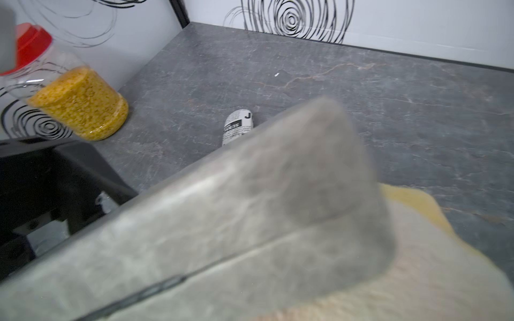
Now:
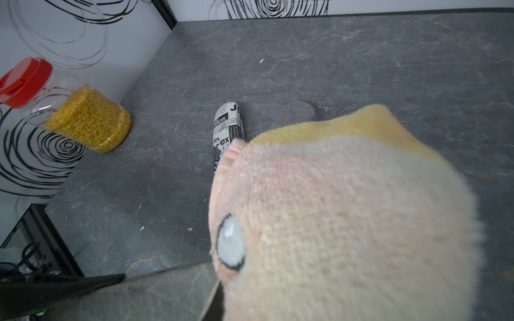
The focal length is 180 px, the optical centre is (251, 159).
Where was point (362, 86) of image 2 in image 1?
[376, 115]
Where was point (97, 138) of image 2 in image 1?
[88, 123]
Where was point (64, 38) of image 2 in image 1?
[68, 12]
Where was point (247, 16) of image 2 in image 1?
[264, 30]
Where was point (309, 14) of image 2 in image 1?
[325, 39]
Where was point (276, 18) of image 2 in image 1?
[293, 37]
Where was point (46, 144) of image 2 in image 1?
[24, 121]
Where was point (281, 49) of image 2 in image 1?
[297, 67]
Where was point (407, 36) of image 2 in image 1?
[418, 77]
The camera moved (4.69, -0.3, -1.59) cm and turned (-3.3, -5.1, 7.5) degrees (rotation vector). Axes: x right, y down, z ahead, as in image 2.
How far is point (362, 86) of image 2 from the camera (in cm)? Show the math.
Same point in image 1: (376, 115)
Lens distortion: small
Corrected for the turn = (376, 115) rotated by (3.3, 5.1, -7.5) degrees = (396, 82)
Disparity in x = 396 - 362 = 34 px
Pixels from centre = 396 - 251 = 145 px
Depth = (focal length × move right - pixels from centre × move ahead) / disparity = (180 × 4.69 - 145 × (-1.59)) / 34 = (844.2 - (-230.55)) / 34 = 1074.75 / 34 = 31.6 cm
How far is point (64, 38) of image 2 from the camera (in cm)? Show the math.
Same point in image 1: (68, 12)
Lens distortion: small, but non-square pixels can throw off triangulation
Depth ≈ 49.6 cm
